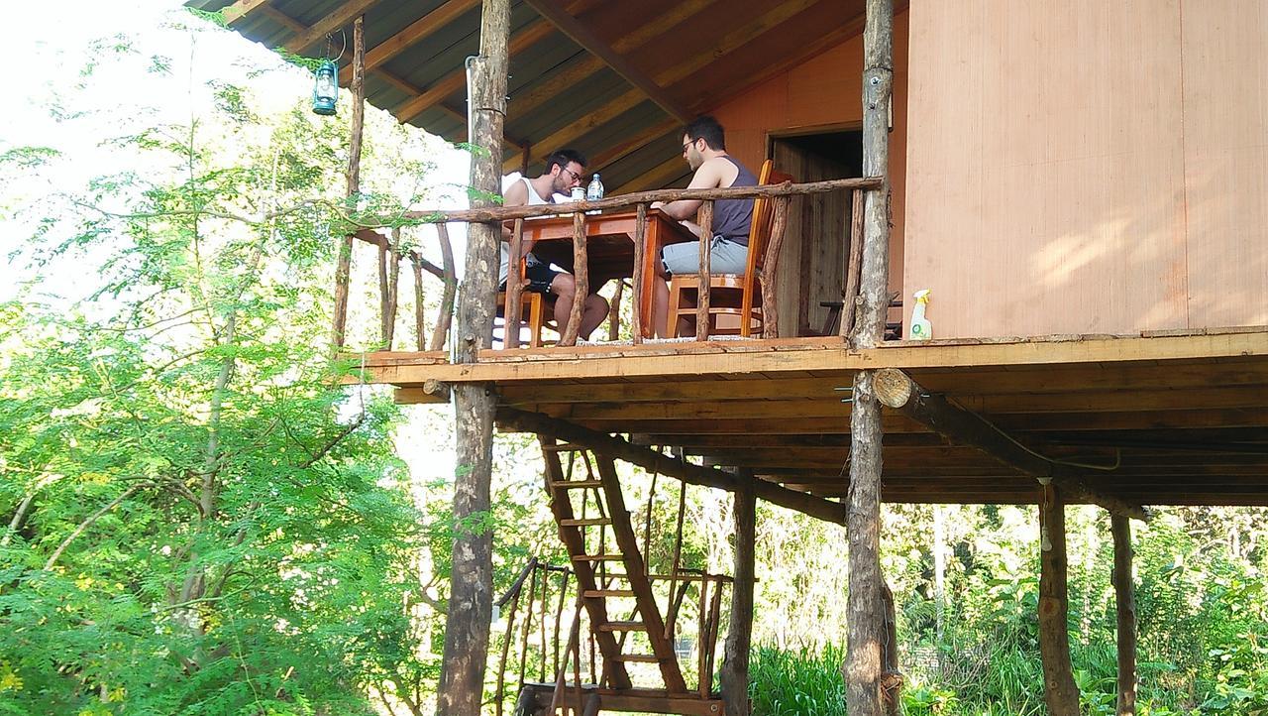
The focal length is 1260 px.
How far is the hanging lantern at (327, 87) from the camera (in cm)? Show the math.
Edges: (327, 59), (324, 116)
Physical size ≈ 31.1 cm
Size in the image = √((327 - 324)² + (116 - 59)²) = 57 px
Depth = focal length · physical size / size in the image = 1260 · 31.1 / 57 = 687.5 cm
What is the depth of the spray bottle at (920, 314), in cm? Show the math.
Edges: (920, 289), (920, 340)
Physical size ≈ 23.4 cm
Size in the image = 340 - 289 = 51 px
Depth = focal length · physical size / size in the image = 1260 · 23.4 / 51 = 578.1 cm
